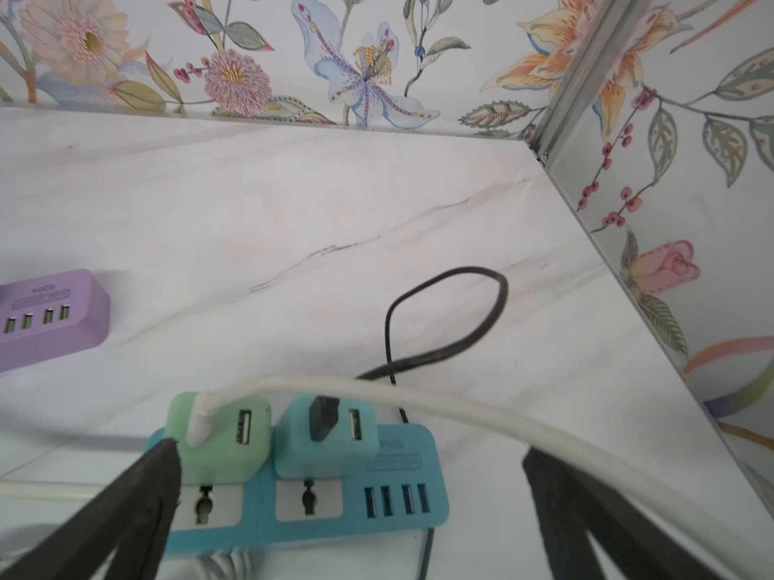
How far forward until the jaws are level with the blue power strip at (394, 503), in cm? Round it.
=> 4 cm or so.
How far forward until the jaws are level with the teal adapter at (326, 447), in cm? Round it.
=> 4 cm or so.
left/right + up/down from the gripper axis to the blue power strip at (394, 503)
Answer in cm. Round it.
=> Move the gripper 2 cm to the right and 9 cm down.
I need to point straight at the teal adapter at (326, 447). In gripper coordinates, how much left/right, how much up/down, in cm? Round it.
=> Aligning the claw with the teal adapter at (326, 447) in the gripper frame takes 1 cm to the left and 4 cm down.
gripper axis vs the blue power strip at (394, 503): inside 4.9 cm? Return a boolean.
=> False
